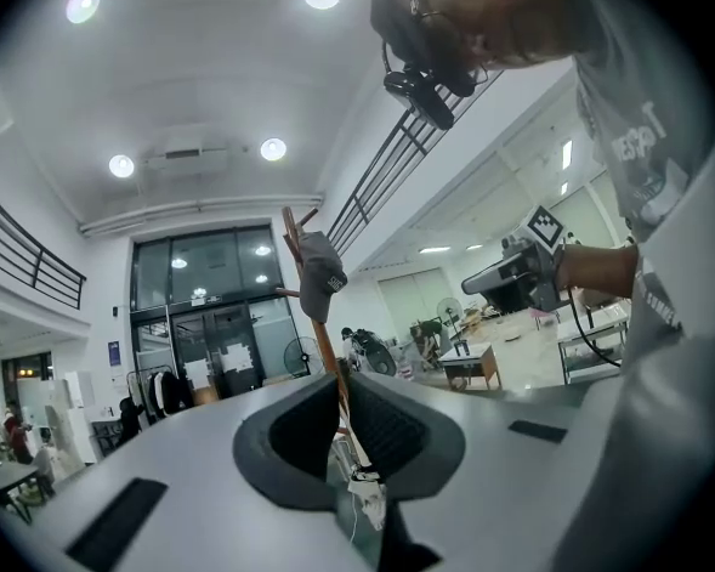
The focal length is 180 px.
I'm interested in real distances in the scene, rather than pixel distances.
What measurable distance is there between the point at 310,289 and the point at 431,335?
4.355 meters

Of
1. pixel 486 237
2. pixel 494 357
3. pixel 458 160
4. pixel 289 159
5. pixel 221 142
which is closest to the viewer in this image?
pixel 458 160

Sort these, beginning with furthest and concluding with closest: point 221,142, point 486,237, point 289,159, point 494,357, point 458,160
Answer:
point 486,237
point 289,159
point 221,142
point 494,357
point 458,160

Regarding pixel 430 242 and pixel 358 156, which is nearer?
pixel 358 156

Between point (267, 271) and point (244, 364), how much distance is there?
81.93 inches

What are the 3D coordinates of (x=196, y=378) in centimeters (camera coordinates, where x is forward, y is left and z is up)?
(248.4, 297.4, -175.3)

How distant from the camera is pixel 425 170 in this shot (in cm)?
195.6

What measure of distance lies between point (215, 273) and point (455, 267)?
7936 millimetres

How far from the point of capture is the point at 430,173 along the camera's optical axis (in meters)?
1.921

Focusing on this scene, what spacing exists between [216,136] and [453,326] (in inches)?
289.50

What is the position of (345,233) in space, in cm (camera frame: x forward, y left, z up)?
(390.2, 25.8, 114.1)

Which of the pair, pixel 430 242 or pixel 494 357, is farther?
pixel 430 242

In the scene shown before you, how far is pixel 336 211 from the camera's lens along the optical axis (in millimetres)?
4100

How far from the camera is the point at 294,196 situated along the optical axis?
405.8 cm

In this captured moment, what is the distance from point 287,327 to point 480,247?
6.790 m

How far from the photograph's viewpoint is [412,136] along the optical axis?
203.2cm

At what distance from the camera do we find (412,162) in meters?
2.238

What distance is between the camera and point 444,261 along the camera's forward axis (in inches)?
273.92

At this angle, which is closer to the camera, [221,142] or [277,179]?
[221,142]

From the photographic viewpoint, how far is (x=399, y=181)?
248.3 cm

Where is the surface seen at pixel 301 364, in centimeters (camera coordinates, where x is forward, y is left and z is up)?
(352.5, 113.8, -164.5)

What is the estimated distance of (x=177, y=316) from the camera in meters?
2.636

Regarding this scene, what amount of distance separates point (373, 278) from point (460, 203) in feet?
9.384
